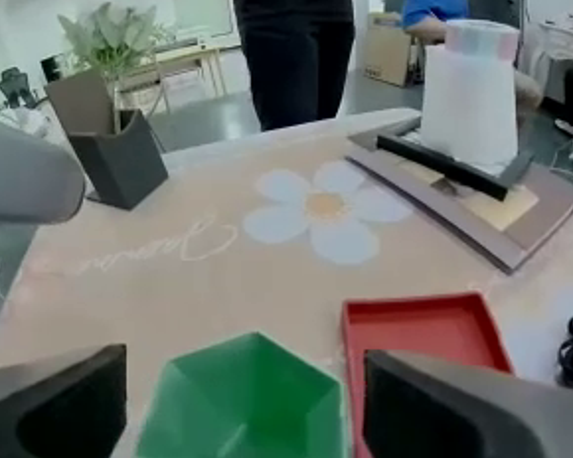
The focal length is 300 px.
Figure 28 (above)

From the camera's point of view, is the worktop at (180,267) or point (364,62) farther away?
point (364,62)
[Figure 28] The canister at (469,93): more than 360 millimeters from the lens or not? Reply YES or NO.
NO
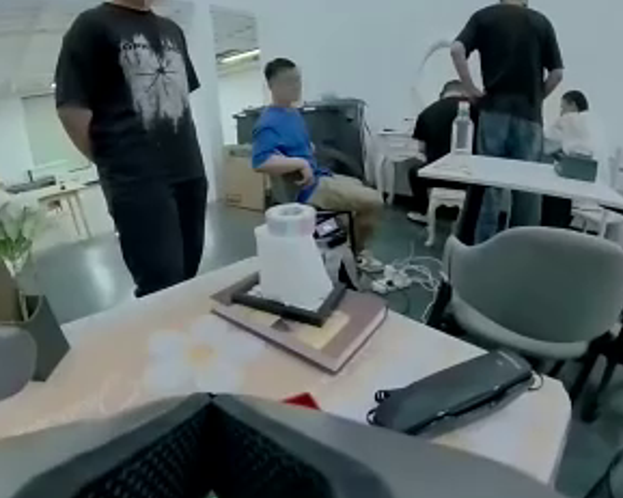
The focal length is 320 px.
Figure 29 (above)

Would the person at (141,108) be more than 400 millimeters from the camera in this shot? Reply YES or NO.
YES
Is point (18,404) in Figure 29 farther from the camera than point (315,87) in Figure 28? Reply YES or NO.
NO
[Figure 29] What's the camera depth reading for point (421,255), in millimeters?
approx. 2206 millimeters
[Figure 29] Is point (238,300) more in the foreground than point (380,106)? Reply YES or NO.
YES
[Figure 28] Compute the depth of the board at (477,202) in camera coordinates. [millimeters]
approx. 252 millimeters
